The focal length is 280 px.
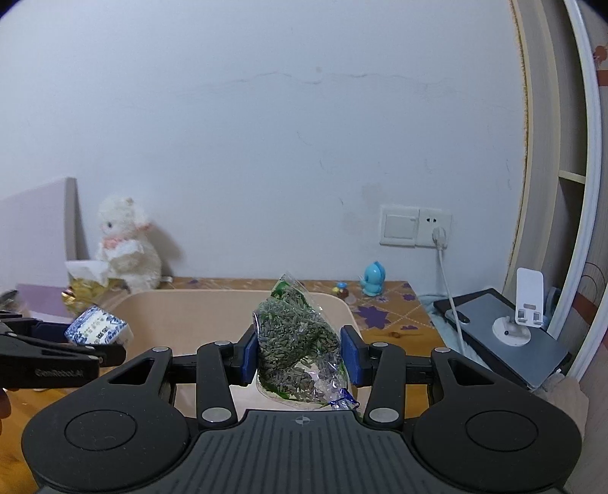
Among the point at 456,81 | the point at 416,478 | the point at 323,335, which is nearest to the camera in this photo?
the point at 416,478

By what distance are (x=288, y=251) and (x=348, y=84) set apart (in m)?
0.386

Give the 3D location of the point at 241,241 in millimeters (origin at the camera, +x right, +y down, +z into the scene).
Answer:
(-132, -58, 626)

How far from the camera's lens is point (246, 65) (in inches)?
18.58

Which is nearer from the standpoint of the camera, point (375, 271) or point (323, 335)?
point (323, 335)

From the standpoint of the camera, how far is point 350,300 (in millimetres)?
562

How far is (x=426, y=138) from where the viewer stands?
0.520m

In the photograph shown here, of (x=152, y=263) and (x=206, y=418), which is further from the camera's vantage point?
(x=152, y=263)

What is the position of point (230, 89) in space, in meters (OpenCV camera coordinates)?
(-0.143, -0.366, 0.494)

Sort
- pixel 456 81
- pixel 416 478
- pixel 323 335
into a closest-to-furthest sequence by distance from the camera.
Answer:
pixel 416 478 < pixel 323 335 < pixel 456 81

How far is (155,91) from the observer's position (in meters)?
0.488

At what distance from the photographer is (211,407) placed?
6.0 cm

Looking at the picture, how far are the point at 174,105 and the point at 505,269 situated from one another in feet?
2.988

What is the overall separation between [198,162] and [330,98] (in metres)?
0.308

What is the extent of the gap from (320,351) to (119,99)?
0.718 metres

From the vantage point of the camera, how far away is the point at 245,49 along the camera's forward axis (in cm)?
45.6

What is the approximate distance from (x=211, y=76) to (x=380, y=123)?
37.0cm

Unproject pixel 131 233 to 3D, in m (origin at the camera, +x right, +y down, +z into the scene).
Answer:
(-0.356, -0.070, 0.524)

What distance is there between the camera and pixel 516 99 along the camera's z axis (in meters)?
0.452

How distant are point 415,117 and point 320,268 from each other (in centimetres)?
40.0

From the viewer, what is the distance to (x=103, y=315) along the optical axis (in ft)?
0.694

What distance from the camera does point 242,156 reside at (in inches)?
21.72

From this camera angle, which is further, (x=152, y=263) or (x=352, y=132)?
(x=152, y=263)
